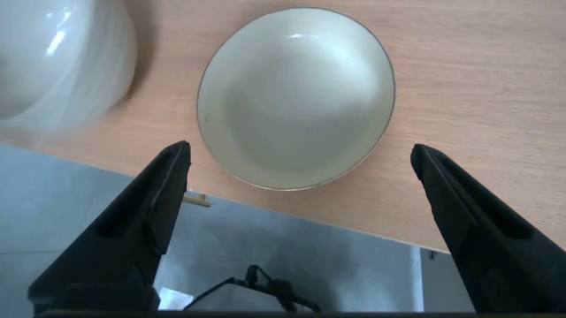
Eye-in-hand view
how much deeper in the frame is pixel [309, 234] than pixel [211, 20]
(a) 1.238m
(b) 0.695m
(b) 0.695m
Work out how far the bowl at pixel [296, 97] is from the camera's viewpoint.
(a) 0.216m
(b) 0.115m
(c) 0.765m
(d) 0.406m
(a) 0.216m
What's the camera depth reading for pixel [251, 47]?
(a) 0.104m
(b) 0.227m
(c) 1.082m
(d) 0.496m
(b) 0.227m
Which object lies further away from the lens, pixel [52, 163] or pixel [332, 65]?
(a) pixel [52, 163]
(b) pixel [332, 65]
(a) pixel [52, 163]
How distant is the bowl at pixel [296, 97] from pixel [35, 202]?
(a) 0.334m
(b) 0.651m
(b) 0.651m
